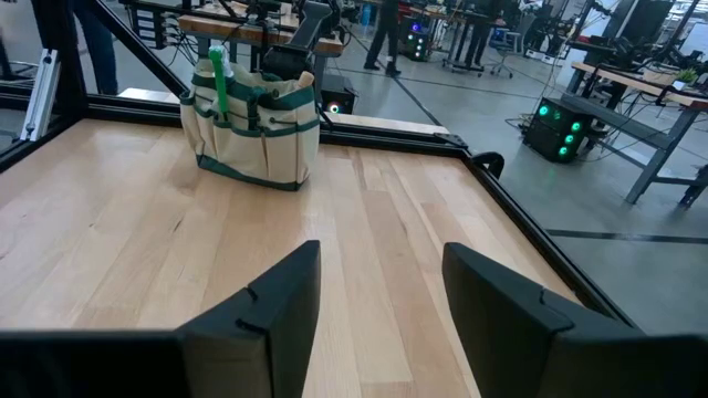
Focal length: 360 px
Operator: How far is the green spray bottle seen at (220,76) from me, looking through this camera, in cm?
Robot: It's about 42.5 cm away.
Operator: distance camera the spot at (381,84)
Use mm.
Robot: Looks like 4480 mm.
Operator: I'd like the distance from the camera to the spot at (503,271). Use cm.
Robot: Maybe 8.3 cm.
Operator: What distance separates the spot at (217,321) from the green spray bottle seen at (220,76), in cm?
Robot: The distance is about 42.1 cm.
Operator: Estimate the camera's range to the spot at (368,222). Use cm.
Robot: I'd say 49.4 cm.
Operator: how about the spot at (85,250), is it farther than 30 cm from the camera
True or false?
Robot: true
